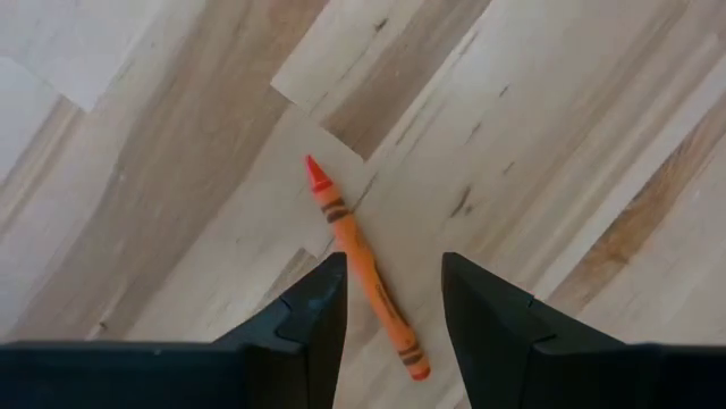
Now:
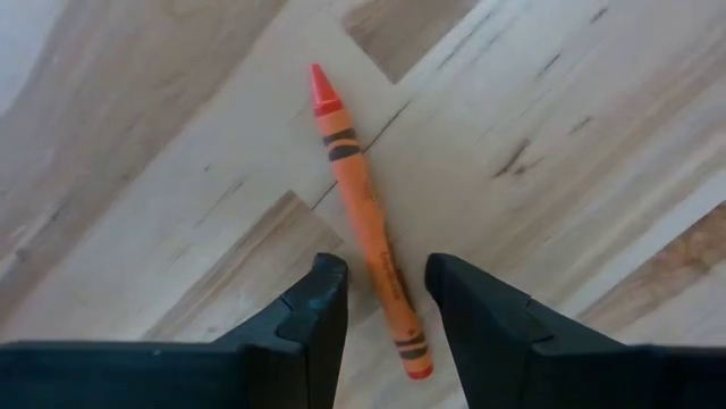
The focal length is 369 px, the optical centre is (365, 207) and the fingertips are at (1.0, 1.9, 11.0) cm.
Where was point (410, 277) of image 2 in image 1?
[400, 299]
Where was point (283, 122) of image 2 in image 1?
[290, 200]
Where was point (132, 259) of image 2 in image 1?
[186, 317]
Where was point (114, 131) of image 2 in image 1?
[167, 223]
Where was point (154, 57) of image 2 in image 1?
[194, 166]
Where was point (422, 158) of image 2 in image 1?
[394, 211]
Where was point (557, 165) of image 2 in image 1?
[496, 200]
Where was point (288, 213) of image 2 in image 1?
[302, 264]
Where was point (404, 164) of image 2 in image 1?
[382, 217]
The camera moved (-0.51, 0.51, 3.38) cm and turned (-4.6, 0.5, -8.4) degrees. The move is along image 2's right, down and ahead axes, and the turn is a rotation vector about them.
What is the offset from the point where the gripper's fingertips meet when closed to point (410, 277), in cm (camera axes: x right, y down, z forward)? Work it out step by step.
In image 1: (400, 299)
Lens distortion: small
Without the rotation = (400, 299) rotated by (4.6, -0.5, 8.4) degrees = (385, 272)
Parallax in x = 385 - 410 = -25 px
Pixels from centre = 385 - 365 = 20 px
Depth = (focal length * move right - pixels from centre * move ahead) / parallax = (369 * (-0.51) - 20 * 3.38) / (-25) = (-188.19 - 67.6) / (-25) = -255.79 / (-25) = 10.2 cm
Right of the camera = (x - centre x) * depth / focal length = (410 - 365) * 10.2 / 369 = 1.2 cm
Down from the camera = (y - centre y) * depth / focal length = (277 - 207) * 10.2 / 369 = 1.9 cm
From the fingertips = (right, down, depth) - fingertips = (1.2, 1.9, 10.2) - (1.0, 1.9, 11.0) = (0.2, 0.0, -0.8) cm
Between the fingers? yes
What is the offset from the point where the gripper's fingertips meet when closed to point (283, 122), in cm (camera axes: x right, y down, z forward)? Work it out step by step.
In image 1: (290, 200)
Lens distortion: small
Without the rotation = (290, 200) rotated by (4.6, -0.5, 8.4) degrees = (290, 159)
Parallax in y = 159 - 122 = 37 px
Pixels from centre = 159 - 207 = -48 px
Depth = (focal length * move down - pixels from centre * move ahead) / parallax = (369 * 0.51 - (-48) * 3.38) / 37 = (188.19 - (-162.24)) / 37 = 350.43 / 37 = 9.5 cm
Right of the camera = (x - centre x) * depth / focal length = (283 - 365) * 9.5 / 369 = -2.1 cm
Down from the camera = (y - centre y) * depth / focal length = (122 - 207) * 9.5 / 369 = -2.2 cm
From the fingertips = (right, down, depth) - fingertips = (-2.1, -2.2, 9.5) - (1.0, 1.9, 11.0) = (-3.1, -4.1, -1.5) cm
Between the fingers? no
